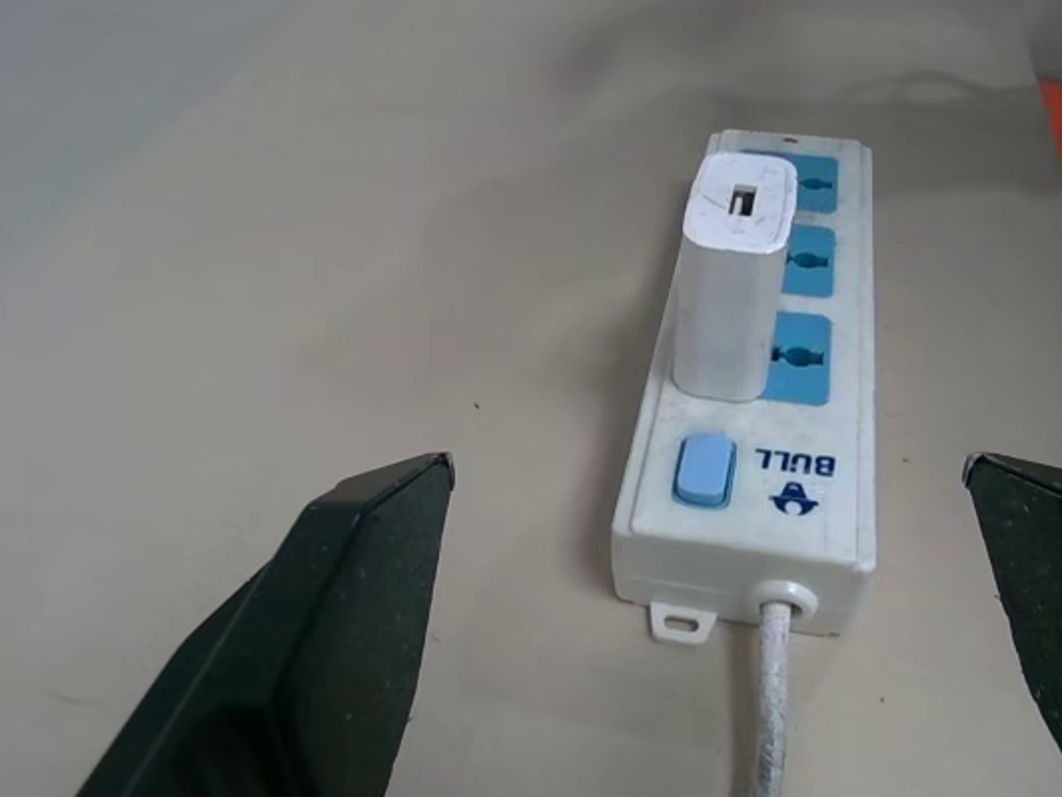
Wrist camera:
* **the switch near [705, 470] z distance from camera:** 18 centimetres
